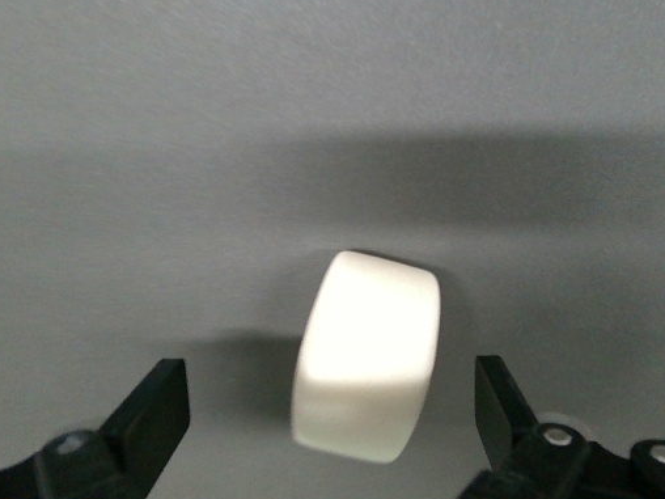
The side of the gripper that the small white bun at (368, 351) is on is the right.
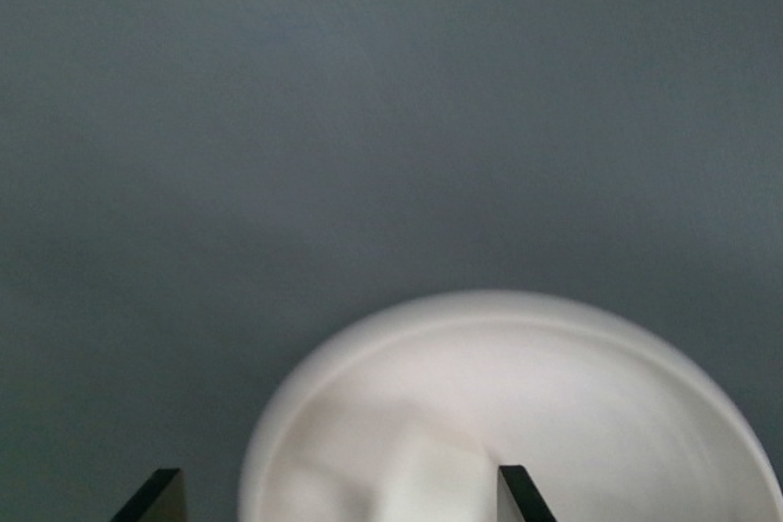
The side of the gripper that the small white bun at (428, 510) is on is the right.
